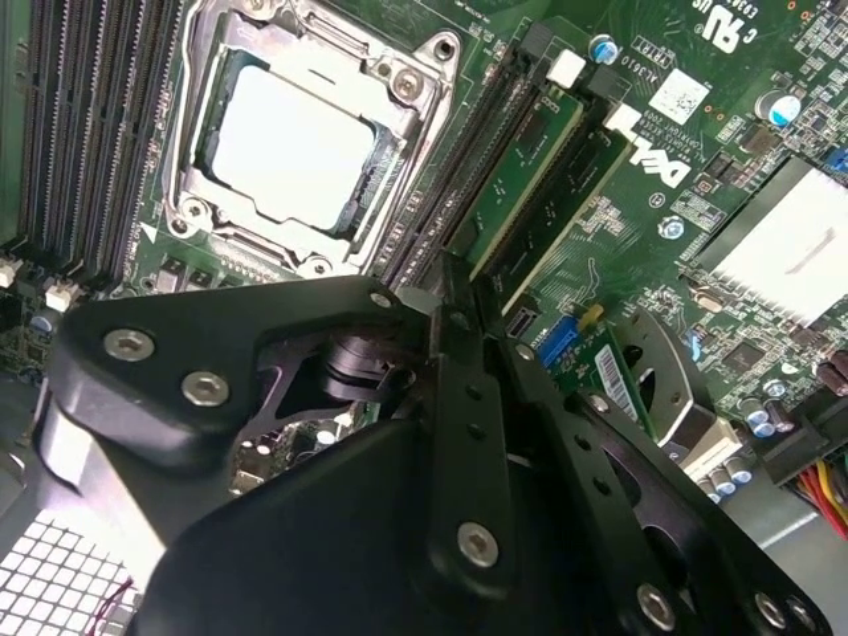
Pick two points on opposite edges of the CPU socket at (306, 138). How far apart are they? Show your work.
Physical size: about 7.8 cm
Edges: (178, 110), (425, 165)
Apparent size = sqrt((425 - 178)^2 + (165 - 110)^2) = 253 px
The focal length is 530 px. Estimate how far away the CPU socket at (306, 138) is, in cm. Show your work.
Depth = focal length * physical size / apparent size = 530 * 7.8 / 253 = 16.3 cm
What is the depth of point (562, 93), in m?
0.144
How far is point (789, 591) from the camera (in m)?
0.084
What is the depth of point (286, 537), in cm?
6.1
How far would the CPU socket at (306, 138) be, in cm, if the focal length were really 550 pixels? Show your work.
Depth = focal length * physical size / apparent size = 550 * 7.8 / 253 = 17.0 cm
